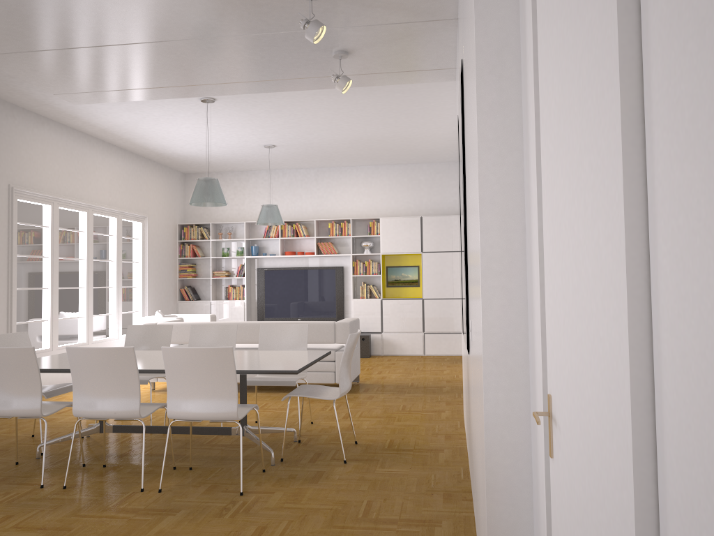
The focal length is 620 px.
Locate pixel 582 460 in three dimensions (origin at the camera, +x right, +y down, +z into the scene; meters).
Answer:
(0.45, 0.41, 1.22)

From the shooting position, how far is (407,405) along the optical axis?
656 cm

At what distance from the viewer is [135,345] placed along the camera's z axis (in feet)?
19.9

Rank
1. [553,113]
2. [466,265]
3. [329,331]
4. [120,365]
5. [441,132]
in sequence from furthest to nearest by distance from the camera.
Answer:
[441,132], [329,331], [120,365], [466,265], [553,113]

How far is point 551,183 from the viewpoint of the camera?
59.5 inches

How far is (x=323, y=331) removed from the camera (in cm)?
736

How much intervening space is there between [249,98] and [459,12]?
11.9ft

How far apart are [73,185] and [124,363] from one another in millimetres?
5392

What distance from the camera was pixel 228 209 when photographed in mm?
12000

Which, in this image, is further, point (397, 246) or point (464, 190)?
point (397, 246)

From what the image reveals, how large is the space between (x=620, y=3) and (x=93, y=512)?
3806mm

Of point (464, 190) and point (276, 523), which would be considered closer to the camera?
point (276, 523)

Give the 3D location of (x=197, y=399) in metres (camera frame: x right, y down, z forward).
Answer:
(-1.01, 0.92, 3.93)

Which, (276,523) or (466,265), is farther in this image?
(466,265)

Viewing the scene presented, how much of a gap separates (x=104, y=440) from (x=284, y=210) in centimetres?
769

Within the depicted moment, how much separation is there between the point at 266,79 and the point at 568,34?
16.9ft

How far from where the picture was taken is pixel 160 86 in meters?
6.24

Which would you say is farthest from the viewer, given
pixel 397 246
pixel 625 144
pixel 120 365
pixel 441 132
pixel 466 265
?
pixel 397 246

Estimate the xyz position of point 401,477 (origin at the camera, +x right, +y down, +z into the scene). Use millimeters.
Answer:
(299, 1495, 4168)

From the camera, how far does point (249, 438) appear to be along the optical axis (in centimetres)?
477

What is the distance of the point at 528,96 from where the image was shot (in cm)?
208

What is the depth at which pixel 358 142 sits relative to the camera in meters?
9.65

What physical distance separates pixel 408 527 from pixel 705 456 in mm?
2900
